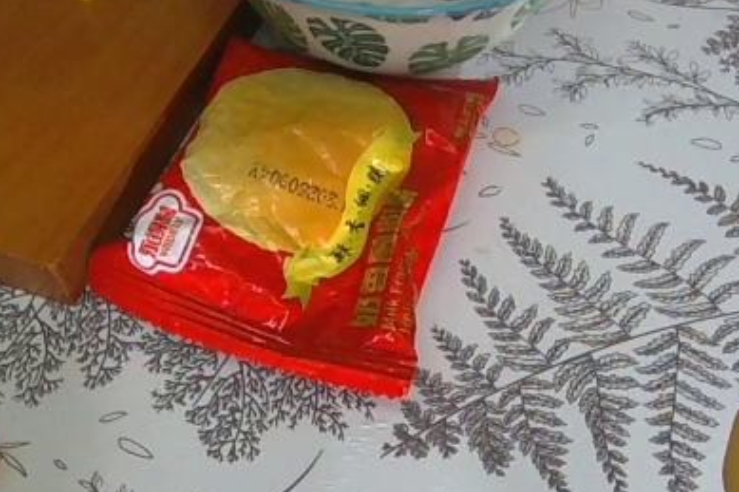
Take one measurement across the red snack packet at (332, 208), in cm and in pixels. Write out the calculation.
Real span ≈ 7.1 cm
Edges: (171, 162), (440, 239)
Span in pixels = √((440 - 171)² + (239 - 162)²) = 280 px
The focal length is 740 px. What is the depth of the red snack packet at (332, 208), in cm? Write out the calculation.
Depth = focal length · real span / span in pixels = 740 · 7.1 / 280 = 18.8 cm
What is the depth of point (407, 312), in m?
0.17
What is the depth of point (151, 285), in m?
0.18
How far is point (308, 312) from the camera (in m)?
0.17
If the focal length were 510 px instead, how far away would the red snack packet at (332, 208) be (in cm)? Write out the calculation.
Depth = focal length · real span / span in pixels = 510 · 7.1 / 280 = 12.9 cm
